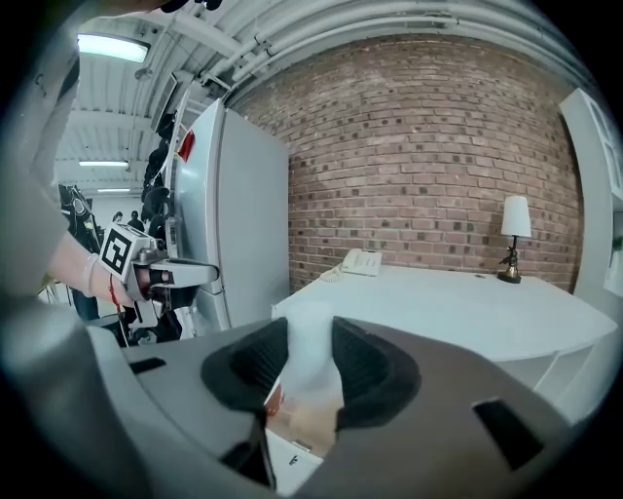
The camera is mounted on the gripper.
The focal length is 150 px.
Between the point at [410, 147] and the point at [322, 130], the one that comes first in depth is the point at [410, 147].
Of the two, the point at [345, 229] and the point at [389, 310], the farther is the point at [345, 229].
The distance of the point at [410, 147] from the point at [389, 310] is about 802 millimetres.
